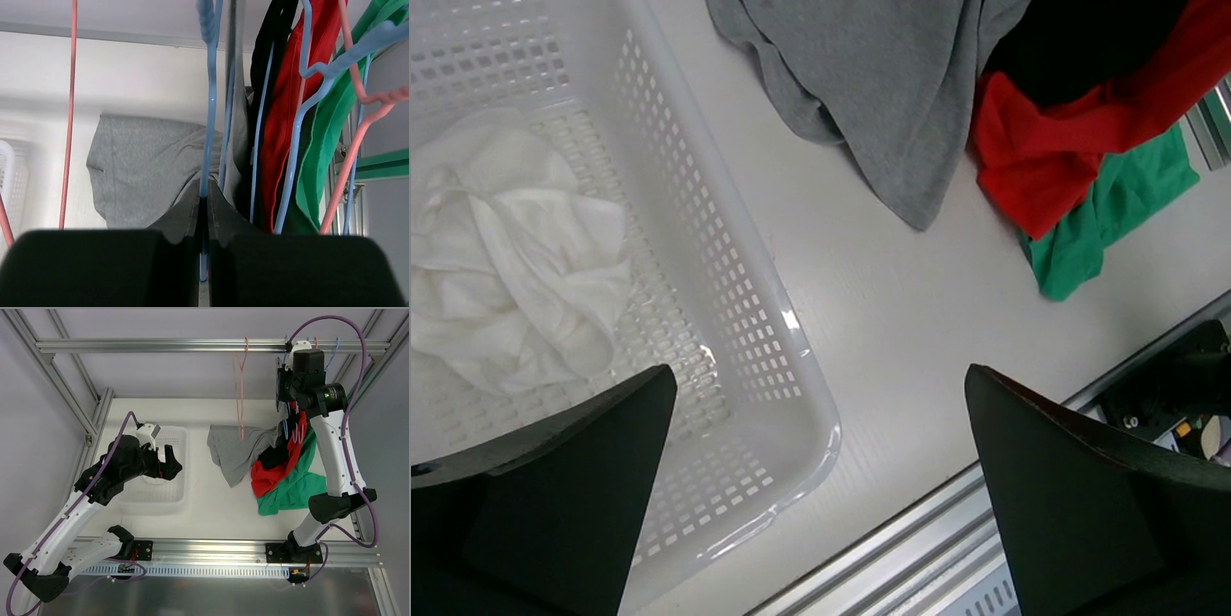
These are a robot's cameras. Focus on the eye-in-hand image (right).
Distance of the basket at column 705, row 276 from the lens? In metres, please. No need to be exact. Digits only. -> 0.35
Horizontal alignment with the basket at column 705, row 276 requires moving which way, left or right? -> left
